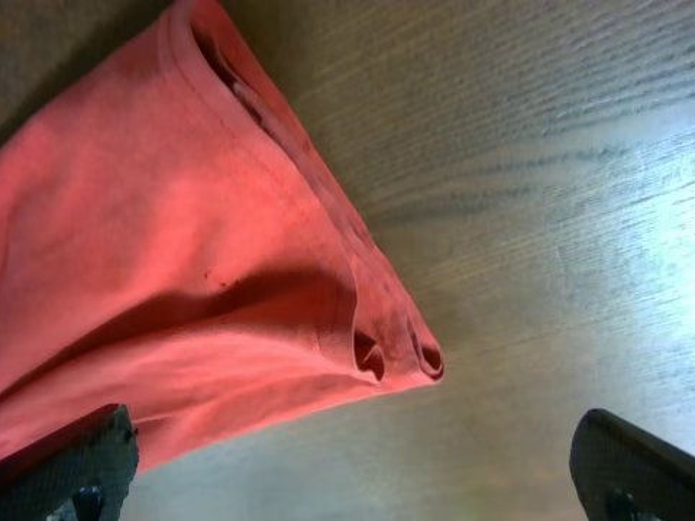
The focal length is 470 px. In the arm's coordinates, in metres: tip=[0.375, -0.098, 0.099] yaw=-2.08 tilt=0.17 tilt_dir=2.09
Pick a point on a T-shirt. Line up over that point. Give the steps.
T-shirt: at (146, 269)
Where the gripper would land: (380, 196)
Gap right in the picture ≈ -0.091 m
Gap up in the picture ≈ -0.026 m
Picture right, in the arm's axes = (cos(yaw), sin(yaw)) = (cos(-2.08), sin(-2.08)) = (-0.487, -0.873)
Picture up, in the arm's axes = (-sin(yaw), cos(yaw)) = (0.873, -0.487)
Move = gap right × picture right + gap up × picture up = -0.091 × (-0.487, -0.873) + (-0.026) × (0.873, -0.487) = (0.022, 0.092) m
Target = tip + move = (0.375, -0.098) + (0.022, 0.092) = (0.397, -0.006) m
Distance to move = √(0.022² + 0.092²) = 0.095 m
Lined up before the move (within 0.02 m)? 0.095 ≥ 0.02, so no
